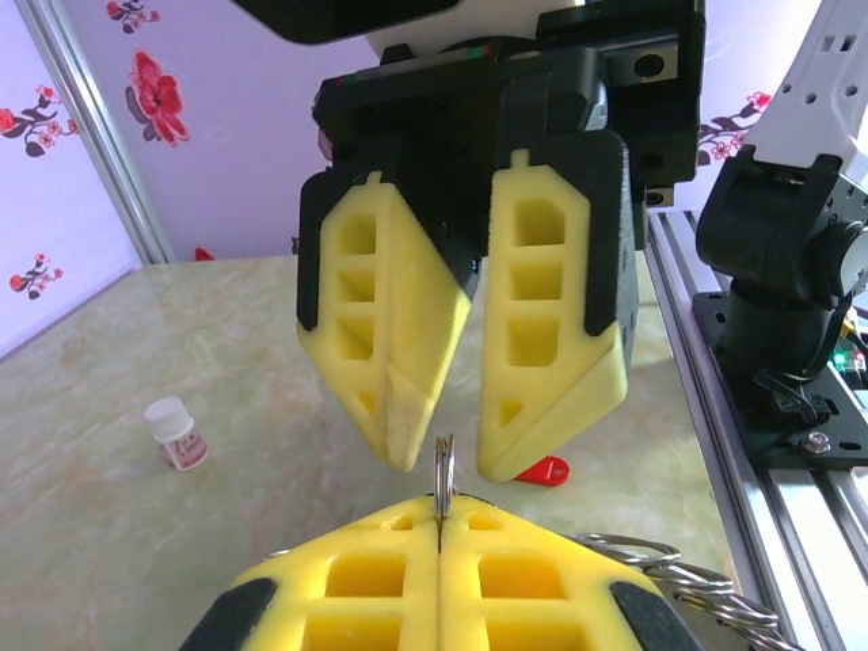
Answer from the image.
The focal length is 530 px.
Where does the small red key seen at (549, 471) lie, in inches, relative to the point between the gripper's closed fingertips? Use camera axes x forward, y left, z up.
9.5, -2.8, -2.5
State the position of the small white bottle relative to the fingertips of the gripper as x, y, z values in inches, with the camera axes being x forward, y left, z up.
11.4, 7.3, -2.1
